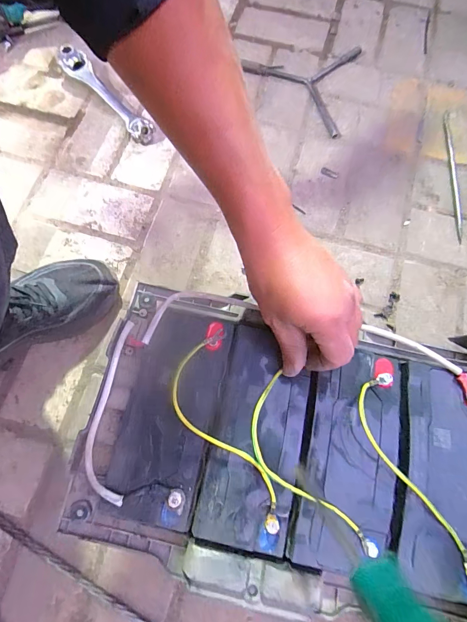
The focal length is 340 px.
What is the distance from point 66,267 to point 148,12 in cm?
35.8

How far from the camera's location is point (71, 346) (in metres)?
0.489

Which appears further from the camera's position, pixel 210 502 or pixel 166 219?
pixel 166 219

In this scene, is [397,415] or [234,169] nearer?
[234,169]

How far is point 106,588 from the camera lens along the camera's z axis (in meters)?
0.400

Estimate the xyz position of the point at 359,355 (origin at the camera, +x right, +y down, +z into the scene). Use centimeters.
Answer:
(11.4, 4.0, 31.0)

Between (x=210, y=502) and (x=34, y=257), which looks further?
(x=34, y=257)

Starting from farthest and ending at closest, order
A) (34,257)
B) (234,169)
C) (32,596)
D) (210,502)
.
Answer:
1. (34,257)
2. (32,596)
3. (210,502)
4. (234,169)

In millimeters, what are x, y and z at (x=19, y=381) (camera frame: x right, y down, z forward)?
(-295, 96, 468)

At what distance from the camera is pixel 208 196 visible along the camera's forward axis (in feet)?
1.827

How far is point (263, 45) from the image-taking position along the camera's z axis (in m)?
0.651

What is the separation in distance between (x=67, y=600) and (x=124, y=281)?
39.9 cm

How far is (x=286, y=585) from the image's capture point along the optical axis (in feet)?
0.850

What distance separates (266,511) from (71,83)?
740 millimetres

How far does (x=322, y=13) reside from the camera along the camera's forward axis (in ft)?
2.204

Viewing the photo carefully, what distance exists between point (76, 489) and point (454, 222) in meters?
0.632

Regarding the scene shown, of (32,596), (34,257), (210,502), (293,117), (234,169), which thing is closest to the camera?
(234,169)

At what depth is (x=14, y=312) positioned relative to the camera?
0.403m

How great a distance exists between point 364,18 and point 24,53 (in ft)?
2.191

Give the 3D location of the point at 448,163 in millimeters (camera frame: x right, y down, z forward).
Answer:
(371, -255, 579)

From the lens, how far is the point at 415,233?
1.782 ft

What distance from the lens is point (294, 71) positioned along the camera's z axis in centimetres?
64.0

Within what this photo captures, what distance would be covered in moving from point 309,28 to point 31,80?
54.9 centimetres
